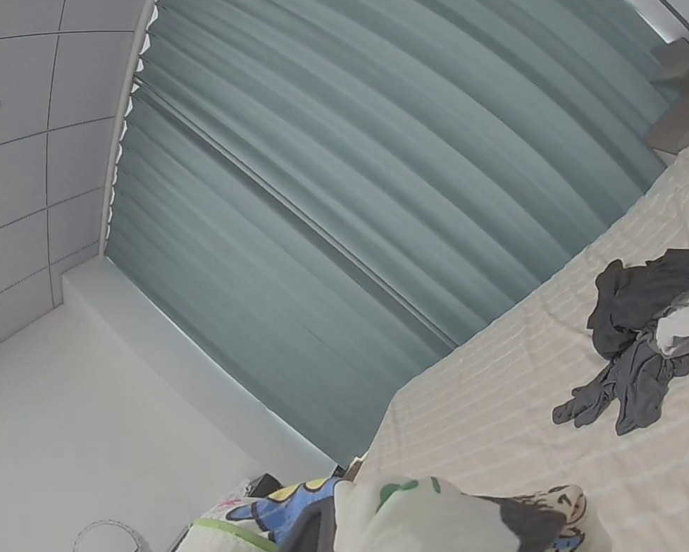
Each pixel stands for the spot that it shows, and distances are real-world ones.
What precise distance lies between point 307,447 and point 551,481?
2578 mm

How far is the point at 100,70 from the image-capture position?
5.954 ft

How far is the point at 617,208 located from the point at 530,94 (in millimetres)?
594

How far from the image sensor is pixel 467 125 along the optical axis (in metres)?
1.462

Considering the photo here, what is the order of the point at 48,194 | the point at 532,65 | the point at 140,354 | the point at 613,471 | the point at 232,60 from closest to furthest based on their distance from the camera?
the point at 613,471 < the point at 532,65 < the point at 232,60 < the point at 48,194 < the point at 140,354

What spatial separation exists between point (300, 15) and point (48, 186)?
194.5cm

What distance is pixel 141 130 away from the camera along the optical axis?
2215mm

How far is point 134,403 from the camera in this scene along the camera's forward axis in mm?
2631

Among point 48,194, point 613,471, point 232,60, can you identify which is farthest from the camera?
point 48,194

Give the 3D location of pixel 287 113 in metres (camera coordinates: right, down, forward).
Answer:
(-0.286, -0.825, 1.774)

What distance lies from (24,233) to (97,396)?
4.598ft

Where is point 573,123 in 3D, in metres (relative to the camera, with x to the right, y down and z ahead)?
(0.916, -0.626, 1.285)

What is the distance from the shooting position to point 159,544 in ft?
6.750

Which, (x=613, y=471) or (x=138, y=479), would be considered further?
(x=138, y=479)

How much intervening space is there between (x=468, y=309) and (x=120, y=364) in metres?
2.809

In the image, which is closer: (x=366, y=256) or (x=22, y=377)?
(x=366, y=256)

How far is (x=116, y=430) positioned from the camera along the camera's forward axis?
2.433 m

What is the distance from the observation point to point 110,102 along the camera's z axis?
6.749 ft

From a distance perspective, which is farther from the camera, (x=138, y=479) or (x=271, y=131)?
(x=138, y=479)

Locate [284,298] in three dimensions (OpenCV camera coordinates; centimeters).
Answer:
(-38.3, 14.1, 230.1)

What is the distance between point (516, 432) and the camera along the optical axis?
81.0cm

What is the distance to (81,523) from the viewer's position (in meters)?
1.878

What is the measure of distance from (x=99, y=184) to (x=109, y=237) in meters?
0.600
